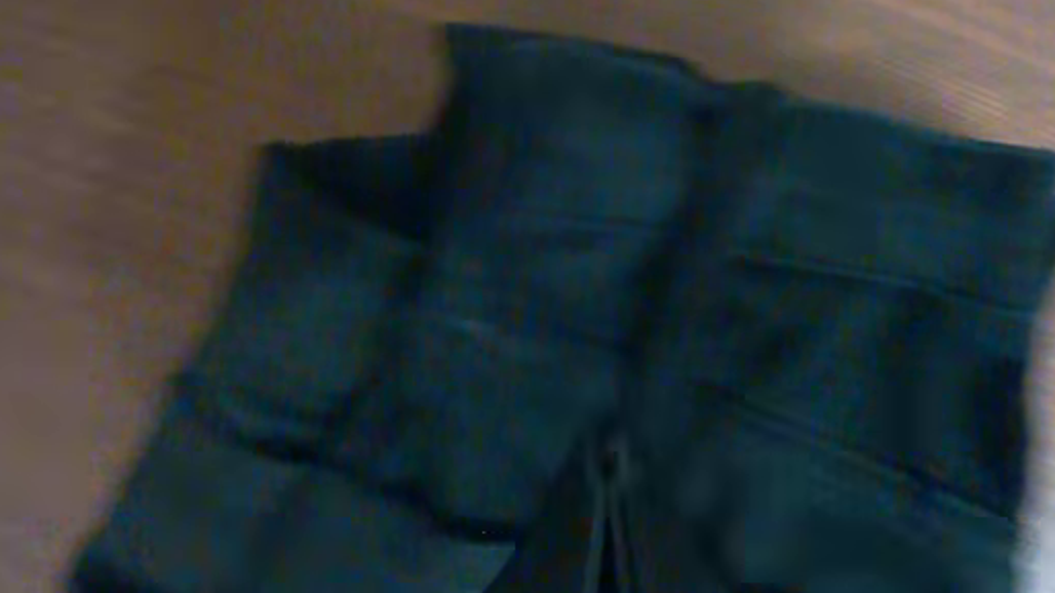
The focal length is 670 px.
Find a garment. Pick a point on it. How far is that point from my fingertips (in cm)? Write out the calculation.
Where the fingertips would meet: at (609, 466), depth: about 9.5 cm
Garment: at (610, 362), depth: about 23.1 cm
Ahead = object depth - fingertip depth = 23.1 - 9.5 = 13.6 cm
Right of the fingertips: about -0.1 cm
Down from the fingertips: about 1.2 cm
Total distance = sqrt(ahead^2 + right^2 + down^2) = sqrt(13.6^2 + (-0.1)^2 + 1.2^2) = 13.7 cm
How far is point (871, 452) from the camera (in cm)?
22.8
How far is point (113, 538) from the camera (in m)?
0.23
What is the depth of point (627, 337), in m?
0.23
